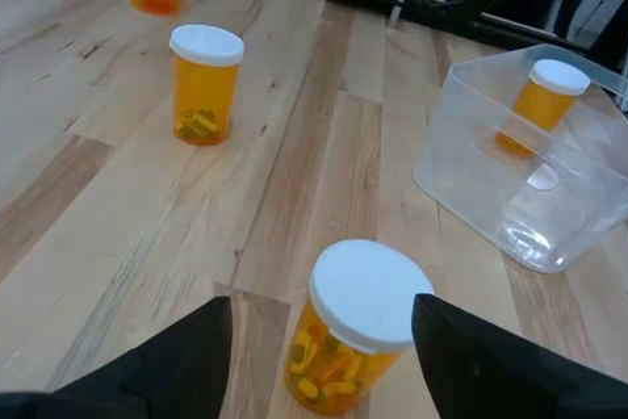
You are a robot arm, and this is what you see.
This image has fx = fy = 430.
the bottle span across: 4.0 centimetres
the bottle length estimate: 7.9 centimetres
